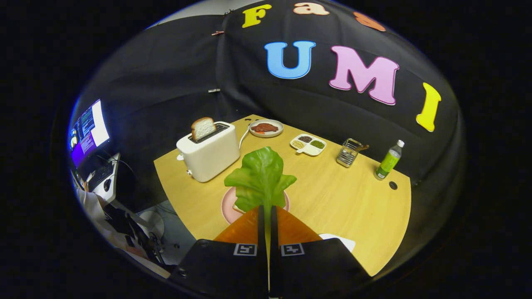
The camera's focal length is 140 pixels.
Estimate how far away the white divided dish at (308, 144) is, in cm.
67.9
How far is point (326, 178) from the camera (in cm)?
47.1
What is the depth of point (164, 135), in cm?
79.0
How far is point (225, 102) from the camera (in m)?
1.055
